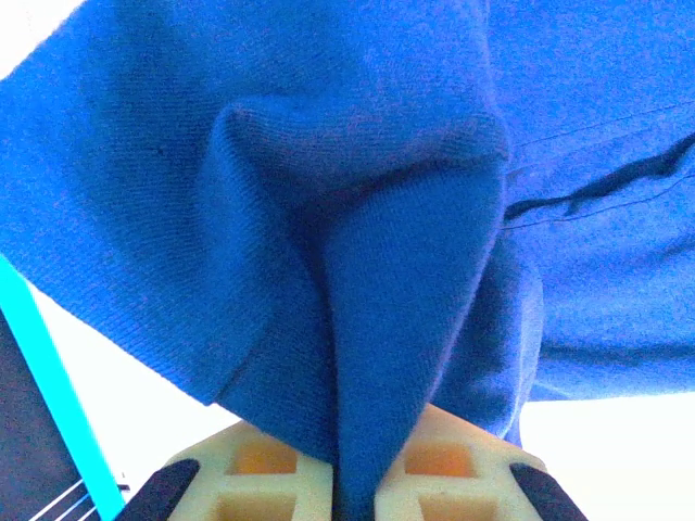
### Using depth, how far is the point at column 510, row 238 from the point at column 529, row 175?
roughly 3 cm

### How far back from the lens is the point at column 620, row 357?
The point at column 620, row 357 sits about 21 cm away.

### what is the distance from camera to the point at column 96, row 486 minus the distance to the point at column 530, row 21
27 cm more distance.

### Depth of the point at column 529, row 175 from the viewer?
The depth is 21 cm.

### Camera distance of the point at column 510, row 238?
It's about 22 cm away.

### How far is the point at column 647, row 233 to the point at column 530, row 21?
That's roughly 11 cm.

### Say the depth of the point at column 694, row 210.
Estimated at 19 cm.

